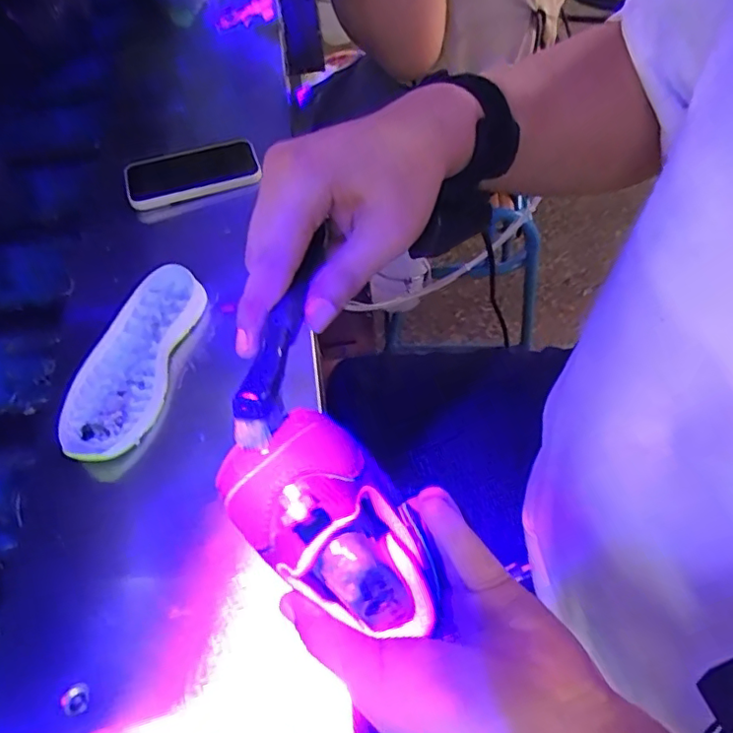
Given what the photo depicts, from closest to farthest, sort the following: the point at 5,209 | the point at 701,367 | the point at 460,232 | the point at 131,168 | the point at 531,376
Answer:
the point at 701,367, the point at 460,232, the point at 531,376, the point at 131,168, the point at 5,209

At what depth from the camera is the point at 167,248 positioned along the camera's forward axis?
67.7 centimetres

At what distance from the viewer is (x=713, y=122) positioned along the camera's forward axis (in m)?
0.268

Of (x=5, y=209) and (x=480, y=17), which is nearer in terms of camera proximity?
(x=480, y=17)

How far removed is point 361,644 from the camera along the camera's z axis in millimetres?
229

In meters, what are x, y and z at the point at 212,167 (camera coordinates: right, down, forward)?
(-0.195, -0.251, 0.702)

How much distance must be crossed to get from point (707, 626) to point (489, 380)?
1.229ft

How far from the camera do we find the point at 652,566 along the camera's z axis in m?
0.287

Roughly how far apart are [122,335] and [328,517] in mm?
401

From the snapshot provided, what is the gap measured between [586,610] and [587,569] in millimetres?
31

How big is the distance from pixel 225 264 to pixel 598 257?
3.974ft

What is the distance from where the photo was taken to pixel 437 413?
1.999 ft

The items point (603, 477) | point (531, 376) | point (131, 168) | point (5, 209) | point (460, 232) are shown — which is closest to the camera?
point (603, 477)

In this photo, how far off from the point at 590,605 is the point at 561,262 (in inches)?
53.27

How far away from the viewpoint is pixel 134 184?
673mm

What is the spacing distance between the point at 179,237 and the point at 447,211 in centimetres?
44.1

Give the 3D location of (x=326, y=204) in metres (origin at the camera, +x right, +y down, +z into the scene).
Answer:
(-0.019, -0.077, 0.263)

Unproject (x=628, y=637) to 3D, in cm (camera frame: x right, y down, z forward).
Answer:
(14.6, 15.2, 31.1)

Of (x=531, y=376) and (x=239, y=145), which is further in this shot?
(x=239, y=145)

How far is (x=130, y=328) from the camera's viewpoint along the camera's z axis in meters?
0.533

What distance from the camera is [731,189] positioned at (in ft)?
0.822

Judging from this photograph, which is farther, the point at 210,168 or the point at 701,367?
the point at 210,168

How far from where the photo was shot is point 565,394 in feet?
1.226
